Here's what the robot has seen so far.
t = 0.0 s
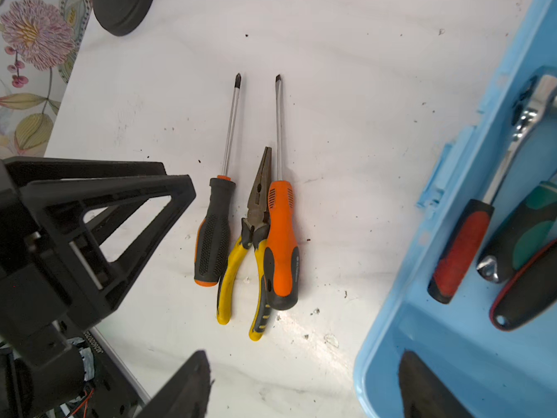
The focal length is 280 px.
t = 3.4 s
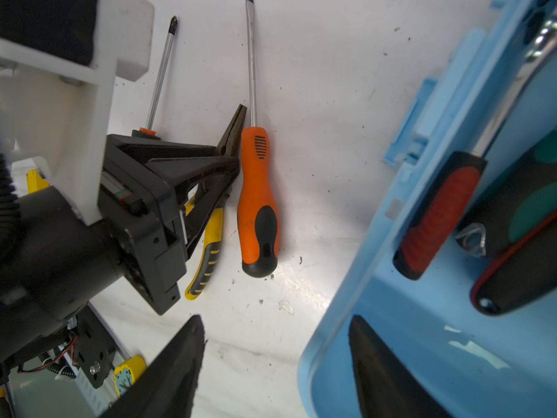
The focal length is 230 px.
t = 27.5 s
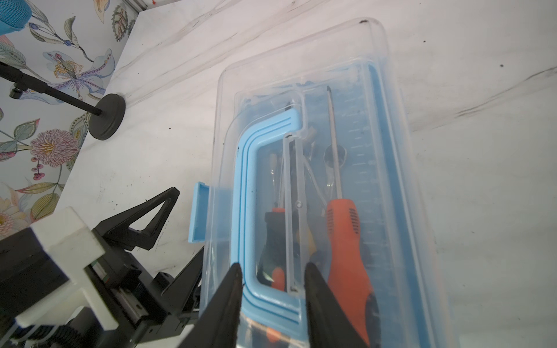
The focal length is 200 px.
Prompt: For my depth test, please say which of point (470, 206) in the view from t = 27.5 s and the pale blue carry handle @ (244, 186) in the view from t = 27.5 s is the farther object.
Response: point (470, 206) in the view from t = 27.5 s

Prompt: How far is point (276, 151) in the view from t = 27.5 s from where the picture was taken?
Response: approx. 144 mm

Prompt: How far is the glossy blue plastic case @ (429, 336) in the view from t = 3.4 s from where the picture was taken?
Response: approx. 145 mm

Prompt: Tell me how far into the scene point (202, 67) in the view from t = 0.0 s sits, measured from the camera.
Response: approx. 325 mm

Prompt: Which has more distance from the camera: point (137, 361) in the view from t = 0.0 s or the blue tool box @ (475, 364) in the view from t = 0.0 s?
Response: point (137, 361) in the view from t = 0.0 s

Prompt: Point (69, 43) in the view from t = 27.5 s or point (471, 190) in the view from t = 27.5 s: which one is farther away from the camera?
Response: point (69, 43) in the view from t = 27.5 s

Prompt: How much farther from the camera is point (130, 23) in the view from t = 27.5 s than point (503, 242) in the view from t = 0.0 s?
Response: 445 mm

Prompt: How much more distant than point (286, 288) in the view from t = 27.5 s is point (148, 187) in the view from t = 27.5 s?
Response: approx. 251 mm

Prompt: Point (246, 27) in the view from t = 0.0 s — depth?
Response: approx. 298 mm

